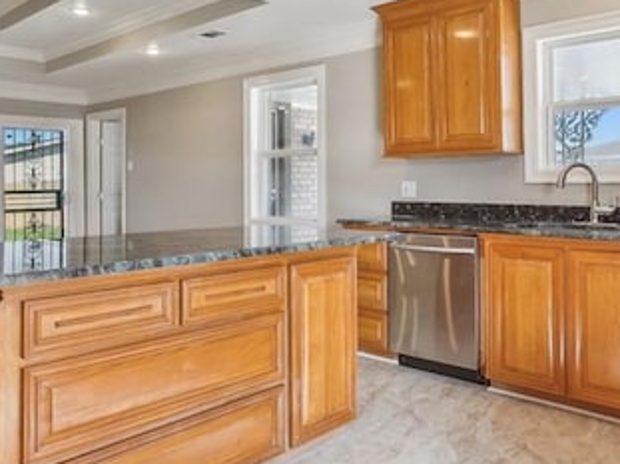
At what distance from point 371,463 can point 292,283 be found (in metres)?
0.81

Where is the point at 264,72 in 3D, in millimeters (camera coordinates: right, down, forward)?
(-412, -1460, 5353)

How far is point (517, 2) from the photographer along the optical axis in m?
3.56

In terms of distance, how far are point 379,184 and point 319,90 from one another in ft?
3.12

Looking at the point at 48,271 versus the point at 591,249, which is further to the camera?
the point at 591,249

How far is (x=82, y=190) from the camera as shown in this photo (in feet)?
25.2

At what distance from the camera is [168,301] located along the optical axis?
2088mm

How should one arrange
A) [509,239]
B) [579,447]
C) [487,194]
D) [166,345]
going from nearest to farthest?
[166,345]
[579,447]
[509,239]
[487,194]

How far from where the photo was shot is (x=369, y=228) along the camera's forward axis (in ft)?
13.0

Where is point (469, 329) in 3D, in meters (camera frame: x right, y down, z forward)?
(0.91, 0.54, 3.43)

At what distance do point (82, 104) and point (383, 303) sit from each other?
5475 mm

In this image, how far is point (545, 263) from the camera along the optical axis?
121 inches

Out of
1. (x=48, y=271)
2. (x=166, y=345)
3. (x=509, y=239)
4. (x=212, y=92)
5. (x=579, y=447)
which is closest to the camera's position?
(x=48, y=271)

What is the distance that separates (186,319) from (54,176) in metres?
6.23

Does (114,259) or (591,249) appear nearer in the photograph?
(114,259)

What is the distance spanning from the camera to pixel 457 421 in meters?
3.01

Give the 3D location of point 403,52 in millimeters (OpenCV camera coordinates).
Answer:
(629, -1204, 3883)

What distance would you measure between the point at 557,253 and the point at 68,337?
2307 mm

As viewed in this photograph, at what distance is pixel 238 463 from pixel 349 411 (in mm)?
699

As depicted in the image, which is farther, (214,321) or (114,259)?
(214,321)

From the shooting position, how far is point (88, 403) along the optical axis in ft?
6.33

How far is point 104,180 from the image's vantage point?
7.70 m

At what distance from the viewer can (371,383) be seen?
3568mm
